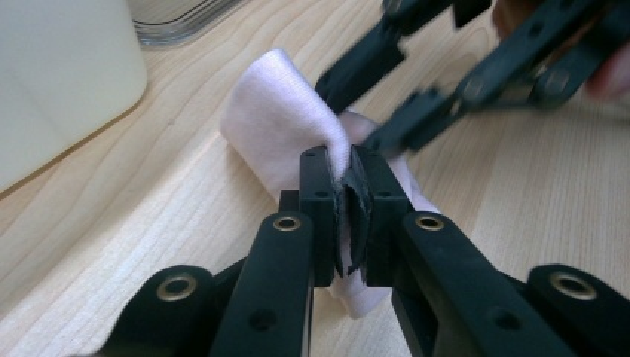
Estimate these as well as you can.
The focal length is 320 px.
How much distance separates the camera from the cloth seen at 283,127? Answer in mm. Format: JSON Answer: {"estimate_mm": 95}
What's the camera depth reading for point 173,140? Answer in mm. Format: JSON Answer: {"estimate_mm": 156}
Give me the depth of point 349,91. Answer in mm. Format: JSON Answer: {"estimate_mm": 129}
